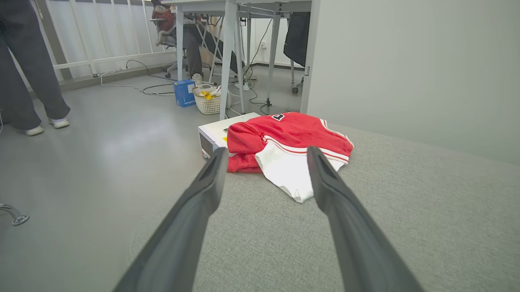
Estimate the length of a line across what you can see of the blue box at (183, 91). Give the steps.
Physical size ≈ 19.0 cm
Opposite edges: (183, 80), (185, 106)
Size in the image = sqrt((185 - 183)^2 + (106 - 80)^2) = 26 px
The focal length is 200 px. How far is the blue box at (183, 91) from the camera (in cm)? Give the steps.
Distance = focal length * physical size / size in the image = 200 * 19.0 / 26 = 146.2 cm
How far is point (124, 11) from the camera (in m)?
2.029
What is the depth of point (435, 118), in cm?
55.1
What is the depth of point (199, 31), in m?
1.966
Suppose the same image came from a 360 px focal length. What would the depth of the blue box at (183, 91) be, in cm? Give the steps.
Distance = focal length * physical size / size in the image = 360 * 19.0 / 26 = 263.1 cm
